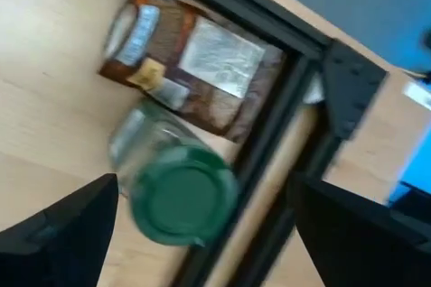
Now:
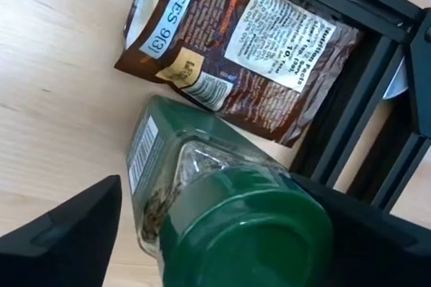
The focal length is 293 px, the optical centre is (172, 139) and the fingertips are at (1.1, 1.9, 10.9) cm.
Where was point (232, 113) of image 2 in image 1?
[188, 112]
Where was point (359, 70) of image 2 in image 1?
[284, 82]
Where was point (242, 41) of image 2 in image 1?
[193, 57]
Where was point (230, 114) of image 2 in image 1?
[187, 113]
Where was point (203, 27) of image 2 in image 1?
[163, 44]
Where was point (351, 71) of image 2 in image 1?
[278, 83]
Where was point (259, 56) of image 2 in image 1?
[207, 68]
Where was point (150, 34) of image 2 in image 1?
[124, 47]
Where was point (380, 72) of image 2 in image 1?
[300, 84]
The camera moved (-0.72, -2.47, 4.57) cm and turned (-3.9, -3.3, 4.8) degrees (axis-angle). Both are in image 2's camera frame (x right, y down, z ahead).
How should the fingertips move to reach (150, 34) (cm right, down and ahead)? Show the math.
Match in image 1: (124, 47)
Lens distortion: too large to triangulate
Depth ≈ 12.6 cm
Right of the camera = (x − centre x) × depth / focal length = (150 − 172) × 12.6 / 293 = -0.9 cm
Down from the camera = (y − centre y) × depth / focal length = (34 − 139) × 12.6 / 293 = -4.5 cm
Offset = (right, down, depth) − fingertips = (-0.9, -4.5, 12.6) − (1.1, 1.9, 10.9) = (-2.0, -6.4, 1.7) cm
Is that point where the fingertips would close? no
